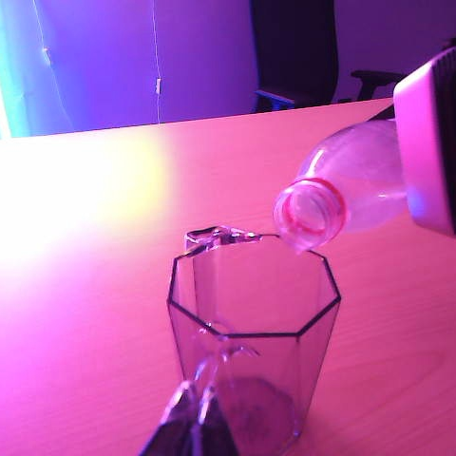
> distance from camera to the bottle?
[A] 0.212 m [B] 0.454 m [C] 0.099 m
[A] 0.212 m
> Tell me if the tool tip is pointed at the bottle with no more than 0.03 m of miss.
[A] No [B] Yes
[A] No
